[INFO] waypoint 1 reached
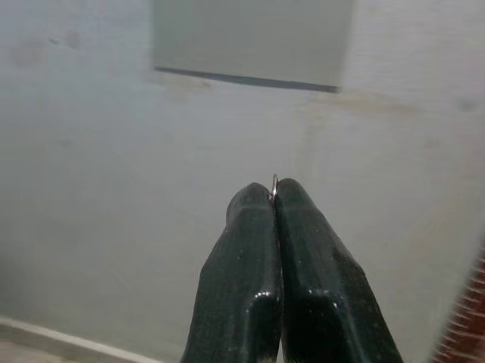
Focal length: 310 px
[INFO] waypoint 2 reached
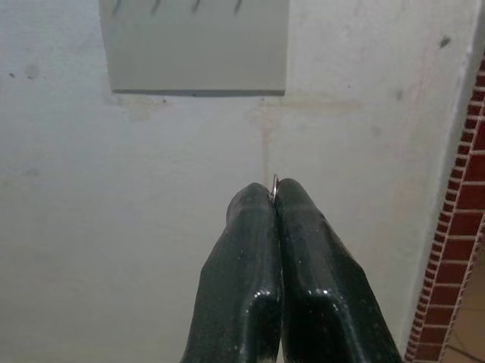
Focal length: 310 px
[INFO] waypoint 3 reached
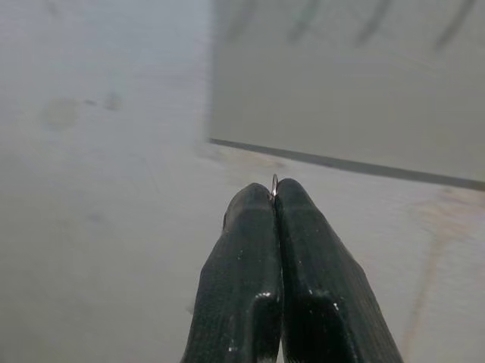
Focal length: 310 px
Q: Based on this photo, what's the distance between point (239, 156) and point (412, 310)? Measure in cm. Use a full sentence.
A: The direct distance between point (239, 156) and point (412, 310) works out to 26.3 centimeters.
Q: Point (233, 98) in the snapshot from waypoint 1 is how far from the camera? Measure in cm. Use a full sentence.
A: Point (233, 98) in the snapshot from waypoint 1 appears at a camera distance of 47.7 centimeters.
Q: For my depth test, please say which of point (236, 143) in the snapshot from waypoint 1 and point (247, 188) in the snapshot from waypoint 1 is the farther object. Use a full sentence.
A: Comparing point (236, 143) in the snapshot from waypoint 1 with point (247, 188) in the snapshot from waypoint 1, the object at greater depth is point (236, 143) in the snapshot from waypoint 1.
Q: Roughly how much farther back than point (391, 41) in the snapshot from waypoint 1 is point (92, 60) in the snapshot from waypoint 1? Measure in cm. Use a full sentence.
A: Relative to point (391, 41) in the snapshot from waypoint 1, point (92, 60) in the snapshot from waypoint 1 is further back by 9.1 centimeters.
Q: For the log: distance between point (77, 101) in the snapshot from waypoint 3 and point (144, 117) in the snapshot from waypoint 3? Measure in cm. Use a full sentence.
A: The straight-line distance between point (77, 101) in the snapshot from waypoint 3 and point (144, 117) in the snapshot from waypoint 3 is 11.4 centimeters.
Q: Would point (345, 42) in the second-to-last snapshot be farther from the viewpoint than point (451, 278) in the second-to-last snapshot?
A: Nope
